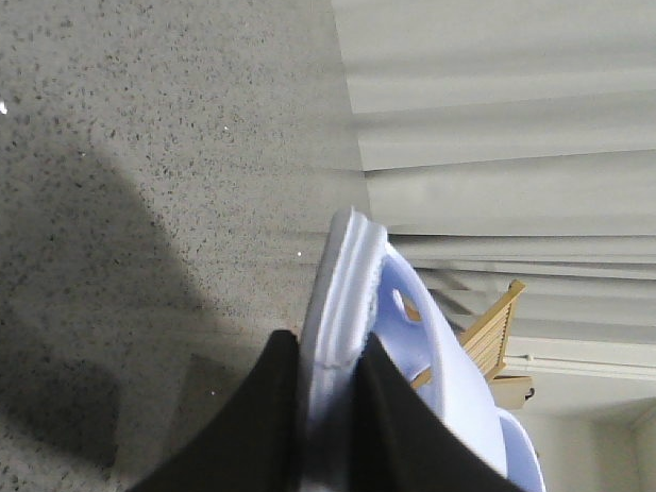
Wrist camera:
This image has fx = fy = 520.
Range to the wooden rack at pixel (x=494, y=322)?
It's 103.4 centimeters away.
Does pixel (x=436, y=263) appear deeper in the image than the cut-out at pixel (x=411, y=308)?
yes
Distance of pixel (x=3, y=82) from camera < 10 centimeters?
no
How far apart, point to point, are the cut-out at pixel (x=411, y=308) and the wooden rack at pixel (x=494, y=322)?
They're about 93.3 centimeters apart.
